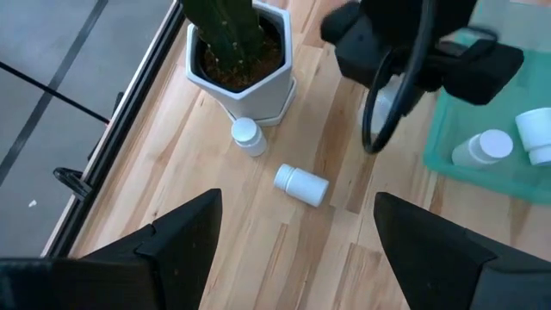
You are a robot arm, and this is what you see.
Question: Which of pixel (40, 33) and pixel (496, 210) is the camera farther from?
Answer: Pixel (40, 33).

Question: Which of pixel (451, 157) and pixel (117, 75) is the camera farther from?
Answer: Pixel (117, 75).

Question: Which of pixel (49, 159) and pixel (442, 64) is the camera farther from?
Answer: Pixel (49, 159).

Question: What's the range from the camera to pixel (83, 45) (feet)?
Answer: 5.5 feet.

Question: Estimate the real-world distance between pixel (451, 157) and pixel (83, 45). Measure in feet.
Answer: 6.7 feet.

